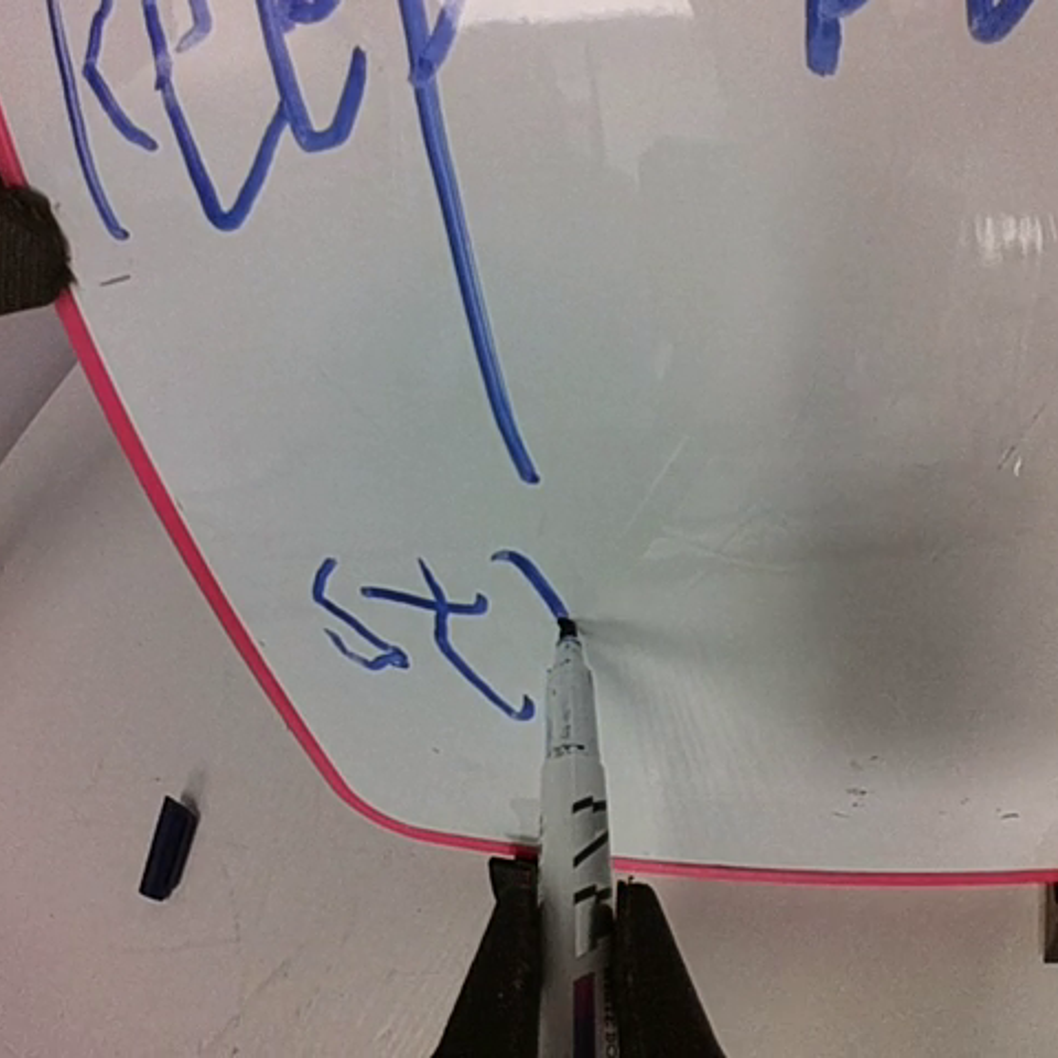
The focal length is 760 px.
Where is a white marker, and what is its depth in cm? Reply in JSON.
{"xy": [571, 772], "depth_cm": 11.3}
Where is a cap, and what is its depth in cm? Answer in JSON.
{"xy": [168, 847], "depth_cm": 25.3}
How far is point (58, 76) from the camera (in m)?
0.10
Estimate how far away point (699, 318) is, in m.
0.10
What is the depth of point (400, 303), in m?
0.11
